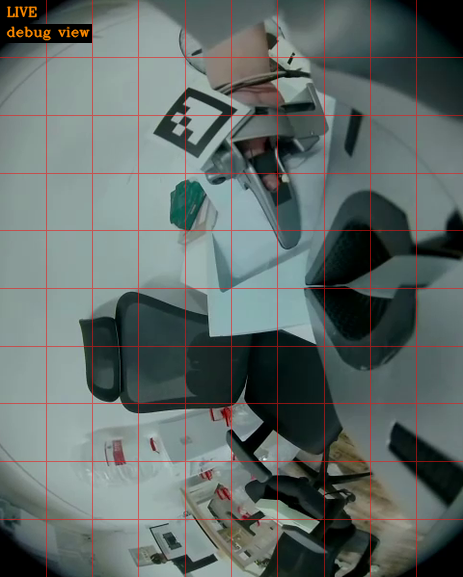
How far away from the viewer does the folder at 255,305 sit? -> 156 millimeters
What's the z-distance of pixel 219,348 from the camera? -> 596 millimeters
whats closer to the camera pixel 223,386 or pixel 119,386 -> pixel 119,386
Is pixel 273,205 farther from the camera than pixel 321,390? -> no
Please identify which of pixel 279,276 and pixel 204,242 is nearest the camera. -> pixel 279,276
